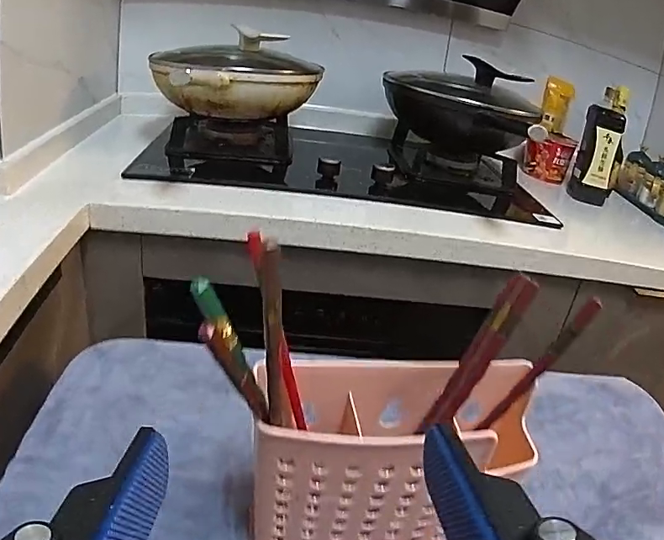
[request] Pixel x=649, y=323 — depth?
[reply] About 871 millimeters.
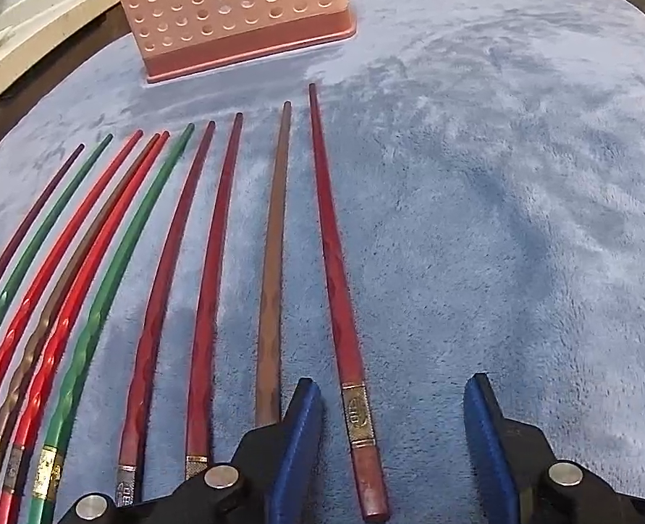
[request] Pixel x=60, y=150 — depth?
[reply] About 307 millimeters.
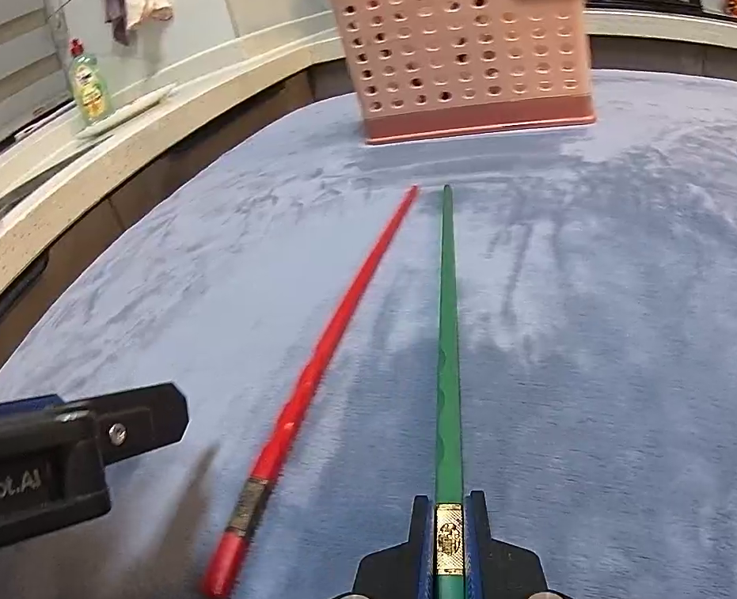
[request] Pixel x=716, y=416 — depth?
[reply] About 114 millimeters.
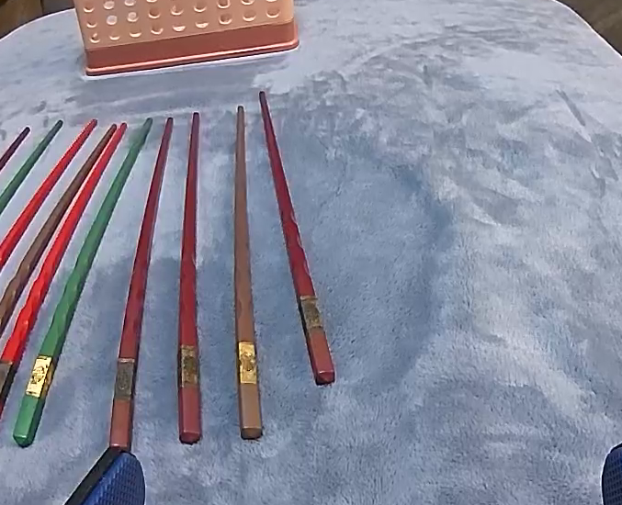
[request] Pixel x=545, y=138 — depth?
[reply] About 327 millimeters.
